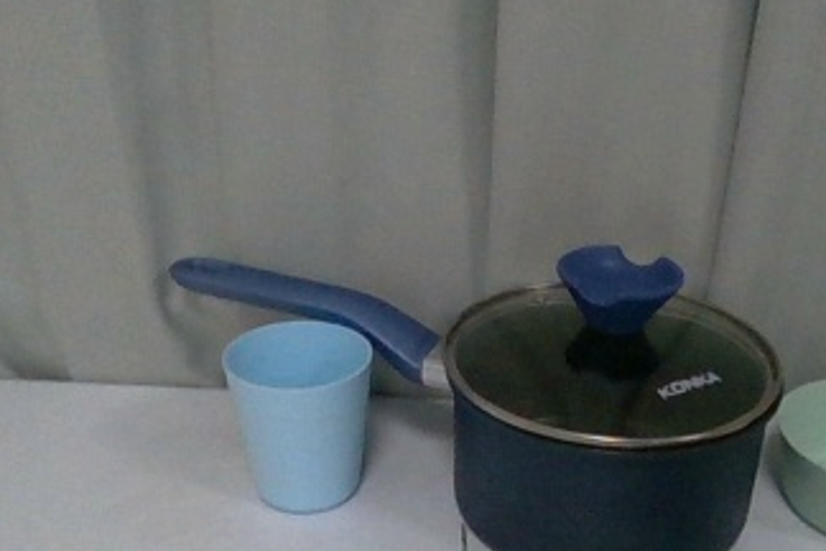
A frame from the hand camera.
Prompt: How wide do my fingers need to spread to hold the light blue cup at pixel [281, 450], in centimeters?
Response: 6.5

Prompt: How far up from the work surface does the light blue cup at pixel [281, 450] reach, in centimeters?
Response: 8.6

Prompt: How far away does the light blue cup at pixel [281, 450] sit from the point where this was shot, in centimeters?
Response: 52.1

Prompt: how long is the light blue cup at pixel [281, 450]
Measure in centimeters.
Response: 10.2

